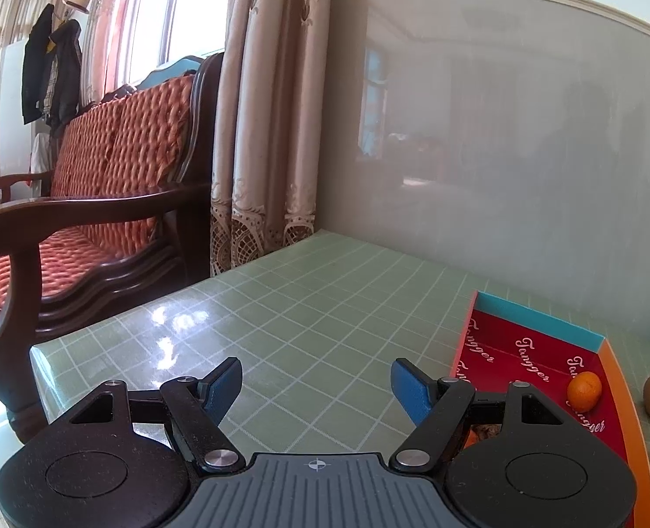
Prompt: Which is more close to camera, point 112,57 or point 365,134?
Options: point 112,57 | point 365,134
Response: point 365,134

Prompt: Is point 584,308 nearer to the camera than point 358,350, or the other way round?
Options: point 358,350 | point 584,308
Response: point 358,350

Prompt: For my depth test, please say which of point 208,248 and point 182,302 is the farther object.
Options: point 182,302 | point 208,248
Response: point 208,248

